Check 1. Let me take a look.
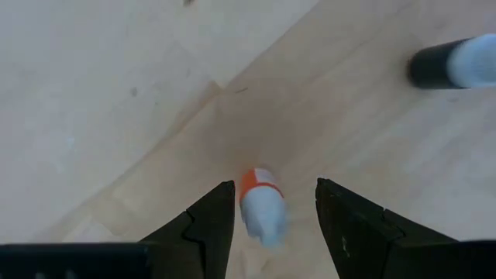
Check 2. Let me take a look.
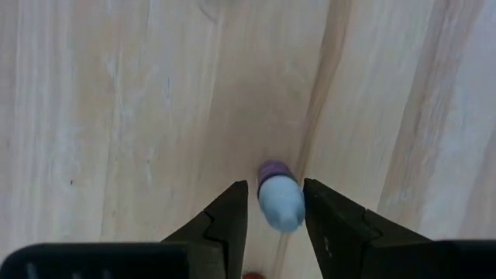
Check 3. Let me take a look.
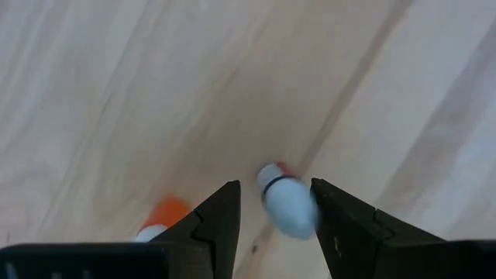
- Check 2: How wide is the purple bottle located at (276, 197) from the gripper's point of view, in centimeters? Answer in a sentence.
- It measures about 1.7 centimetres.
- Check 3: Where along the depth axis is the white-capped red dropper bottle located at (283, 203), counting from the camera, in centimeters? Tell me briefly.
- Around 9.5 centimetres.
